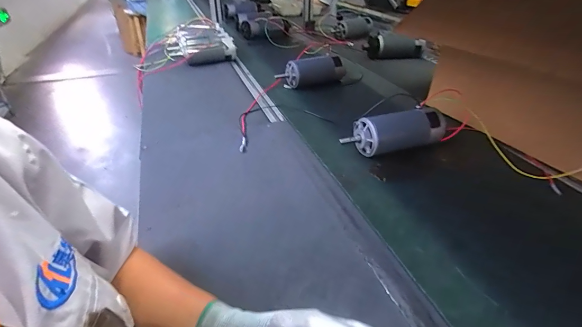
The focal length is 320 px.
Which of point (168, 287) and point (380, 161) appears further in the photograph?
point (380, 161)

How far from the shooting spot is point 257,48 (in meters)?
1.477

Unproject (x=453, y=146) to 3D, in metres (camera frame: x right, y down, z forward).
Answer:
(0.372, -0.038, 0.724)

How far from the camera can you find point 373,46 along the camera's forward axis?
51.01 inches

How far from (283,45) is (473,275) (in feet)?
4.145

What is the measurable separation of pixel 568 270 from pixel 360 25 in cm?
144.4

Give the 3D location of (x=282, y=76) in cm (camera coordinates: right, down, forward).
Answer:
(-2.6, -27.8, 101.3)

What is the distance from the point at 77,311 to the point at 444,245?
452 mm

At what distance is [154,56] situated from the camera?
1.268 metres

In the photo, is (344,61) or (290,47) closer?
(344,61)

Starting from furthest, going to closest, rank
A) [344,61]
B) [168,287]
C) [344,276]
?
[344,61], [344,276], [168,287]

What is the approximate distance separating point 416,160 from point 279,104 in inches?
16.24

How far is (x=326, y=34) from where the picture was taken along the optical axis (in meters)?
1.566

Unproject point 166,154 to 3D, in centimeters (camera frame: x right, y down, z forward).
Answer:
(-27.5, -2.0, 69.8)

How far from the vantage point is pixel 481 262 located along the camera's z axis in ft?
1.457

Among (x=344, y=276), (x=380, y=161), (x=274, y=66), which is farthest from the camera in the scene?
(x=274, y=66)

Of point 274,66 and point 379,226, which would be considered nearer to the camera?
point 379,226

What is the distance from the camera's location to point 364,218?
512 millimetres

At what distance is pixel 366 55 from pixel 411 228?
0.965m

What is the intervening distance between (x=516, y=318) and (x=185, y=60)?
1210 mm

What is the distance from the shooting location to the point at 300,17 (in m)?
2.107

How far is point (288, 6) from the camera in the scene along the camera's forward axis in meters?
2.268

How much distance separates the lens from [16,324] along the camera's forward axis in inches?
6.34
